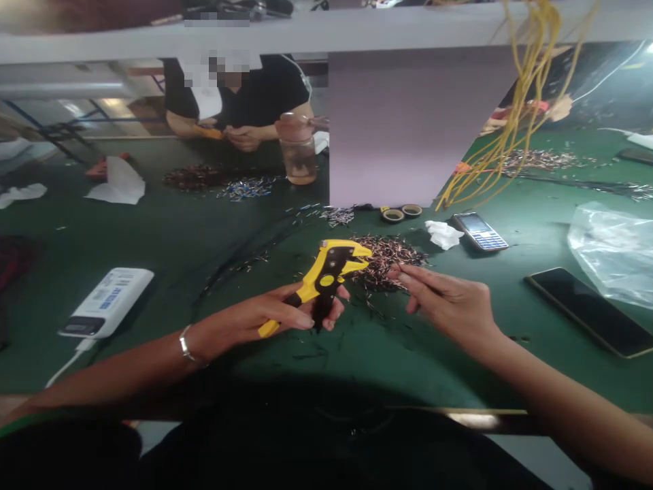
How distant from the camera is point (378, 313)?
34.9cm

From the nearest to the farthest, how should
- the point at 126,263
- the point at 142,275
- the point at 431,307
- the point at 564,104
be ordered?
the point at 431,307
the point at 142,275
the point at 126,263
the point at 564,104

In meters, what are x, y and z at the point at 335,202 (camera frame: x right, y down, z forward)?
(0.020, -0.130, 0.508)

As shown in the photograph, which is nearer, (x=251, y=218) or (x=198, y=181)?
(x=251, y=218)

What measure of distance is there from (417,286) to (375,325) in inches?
5.70

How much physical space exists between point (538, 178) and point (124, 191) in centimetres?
109.0

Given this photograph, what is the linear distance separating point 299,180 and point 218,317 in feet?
1.574

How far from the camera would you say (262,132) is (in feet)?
2.175

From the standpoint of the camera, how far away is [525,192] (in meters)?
0.544

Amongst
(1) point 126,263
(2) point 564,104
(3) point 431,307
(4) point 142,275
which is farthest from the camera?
(2) point 564,104

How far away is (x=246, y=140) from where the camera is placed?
2.054 ft

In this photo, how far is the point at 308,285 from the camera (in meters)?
0.238

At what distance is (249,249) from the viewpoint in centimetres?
44.1

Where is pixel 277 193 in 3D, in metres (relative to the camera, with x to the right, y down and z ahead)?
(-0.128, -0.175, 0.560)

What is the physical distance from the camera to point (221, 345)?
250 mm

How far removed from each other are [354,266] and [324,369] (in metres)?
0.203

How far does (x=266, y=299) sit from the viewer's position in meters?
0.236

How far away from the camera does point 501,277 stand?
391mm

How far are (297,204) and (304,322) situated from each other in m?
0.391

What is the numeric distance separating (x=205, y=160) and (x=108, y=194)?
0.302m

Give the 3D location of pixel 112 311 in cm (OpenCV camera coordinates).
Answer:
(-34.5, 14.3, 33.9)

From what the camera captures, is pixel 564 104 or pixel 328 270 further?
pixel 564 104

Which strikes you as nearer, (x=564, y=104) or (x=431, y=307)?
(x=431, y=307)
